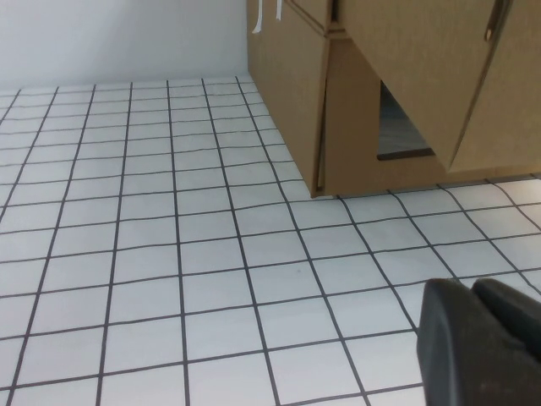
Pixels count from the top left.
### How far are point (155, 21) and point (147, 234) from each other? [centimeters]
It comes to 37.8 cm.

### Please compare point (341, 370) and point (370, 161) and say which is nearer to the camera.
Point (341, 370) is closer.

### Point (166, 348) is how far from the camera? [centimeters]
About 31.5 cm from the camera.

### Relative to the camera, is point (333, 321) nearer than point (155, 21)? Answer yes or no.
yes

### Along the viewing direction, how far away is point (147, 234)? [centimeters]
Approximately 41.4 cm.

### Camera distance of point (502, 128)? [centimeters]
Roughly 24.2 cm from the viewpoint.

